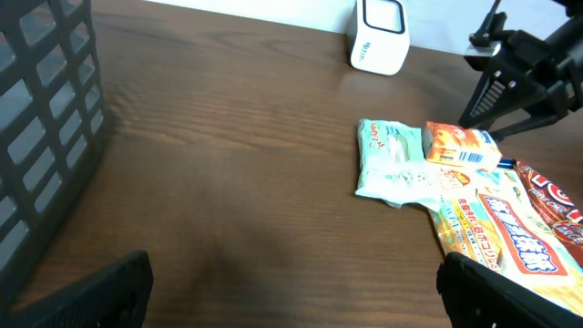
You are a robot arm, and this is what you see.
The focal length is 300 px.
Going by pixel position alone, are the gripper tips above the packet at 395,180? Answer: no
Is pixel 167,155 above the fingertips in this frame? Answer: yes
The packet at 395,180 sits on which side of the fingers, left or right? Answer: right
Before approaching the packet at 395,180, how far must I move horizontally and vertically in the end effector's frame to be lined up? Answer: 102 millimeters right; 70 millimeters down
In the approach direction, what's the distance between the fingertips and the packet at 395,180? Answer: 185 millimeters
